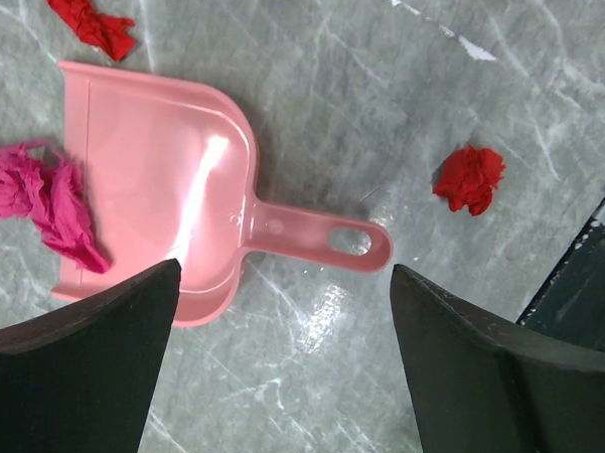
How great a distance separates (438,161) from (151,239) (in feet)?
0.608

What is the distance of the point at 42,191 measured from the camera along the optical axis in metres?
0.222

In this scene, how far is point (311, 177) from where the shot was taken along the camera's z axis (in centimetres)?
24.2

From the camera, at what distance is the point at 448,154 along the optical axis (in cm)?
23.8

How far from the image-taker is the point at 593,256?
0.247 metres

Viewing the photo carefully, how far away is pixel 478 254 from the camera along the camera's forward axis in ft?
0.820

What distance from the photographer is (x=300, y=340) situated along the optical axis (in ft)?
0.865

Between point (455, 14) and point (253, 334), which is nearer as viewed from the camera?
point (455, 14)

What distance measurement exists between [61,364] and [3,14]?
0.246 metres

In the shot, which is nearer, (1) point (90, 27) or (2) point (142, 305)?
(2) point (142, 305)

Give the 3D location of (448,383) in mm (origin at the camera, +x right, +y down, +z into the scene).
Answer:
(34, 36, 91)

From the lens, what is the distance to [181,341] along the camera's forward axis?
0.265m

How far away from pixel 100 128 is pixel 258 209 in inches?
4.44

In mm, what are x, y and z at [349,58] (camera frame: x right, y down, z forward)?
(27, -97, 228)

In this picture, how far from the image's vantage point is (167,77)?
0.759 ft

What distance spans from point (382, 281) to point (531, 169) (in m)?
0.113

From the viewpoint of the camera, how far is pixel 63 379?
79 mm

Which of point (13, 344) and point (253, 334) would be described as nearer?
point (13, 344)

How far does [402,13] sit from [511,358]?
213mm

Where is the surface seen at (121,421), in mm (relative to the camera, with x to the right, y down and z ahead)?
(-48, 52, 104)

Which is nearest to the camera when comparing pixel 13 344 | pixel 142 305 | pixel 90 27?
pixel 13 344

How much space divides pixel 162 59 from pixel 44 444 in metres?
0.211

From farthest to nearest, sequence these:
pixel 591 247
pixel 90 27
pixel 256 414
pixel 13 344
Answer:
pixel 256 414, pixel 591 247, pixel 90 27, pixel 13 344
